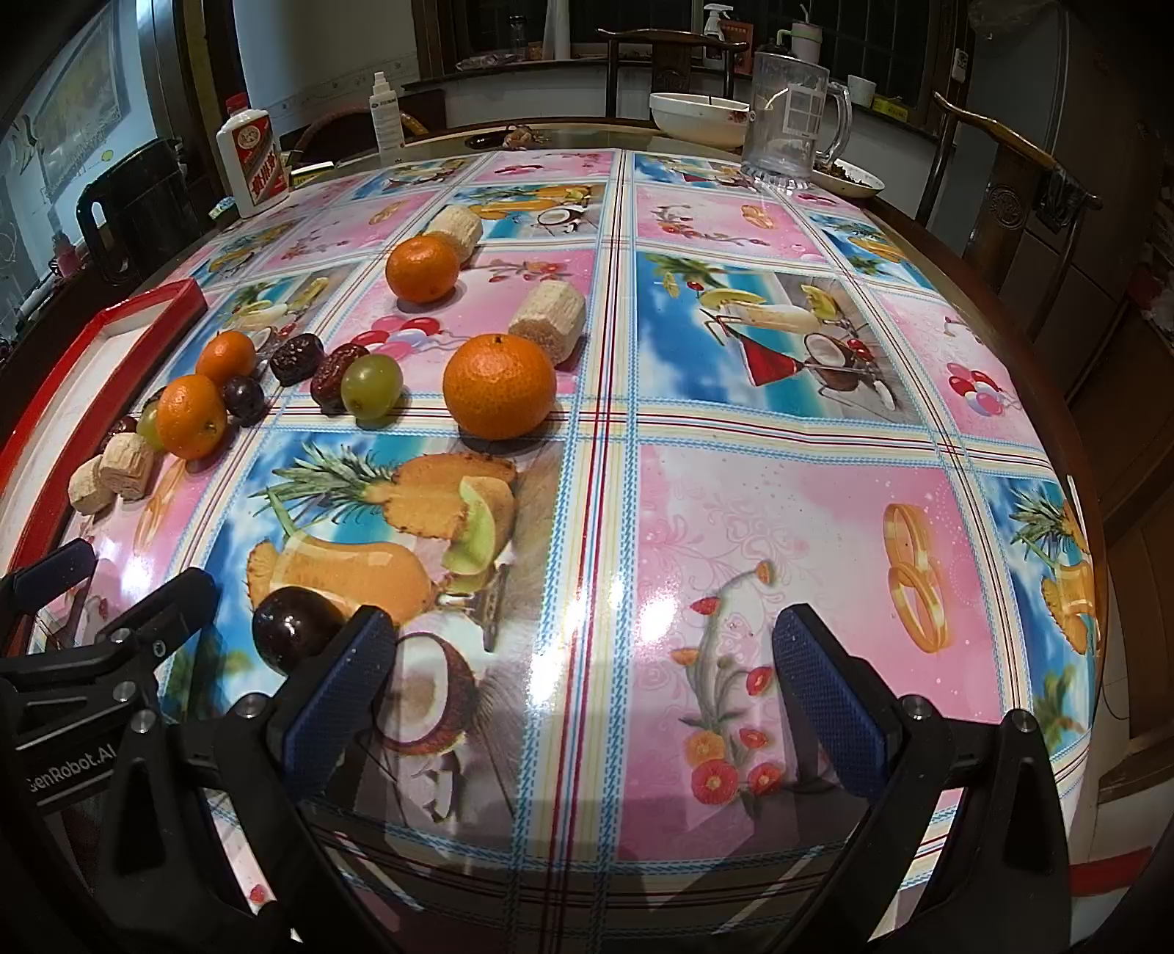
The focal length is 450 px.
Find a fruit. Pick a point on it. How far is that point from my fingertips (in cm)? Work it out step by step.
Where the fingertips would meet: pixel (586, 607), depth ≈ 12.9 cm
Fruit: pixel (499, 379), depth ≈ 13.1 cm
Forward = object depth - fingertip depth = 13.1 - 12.9 = 0.2 cm
Right of the fingertips ≈ -2.6 cm
Down from the fingertips ≈ -6.8 cm
Distance = √(forward² + right² + down²) = √(0.2² + (-2.6)² + (-6.8)²) = 7.3 cm
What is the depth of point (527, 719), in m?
0.098
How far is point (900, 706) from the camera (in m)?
0.061
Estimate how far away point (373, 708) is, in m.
0.098
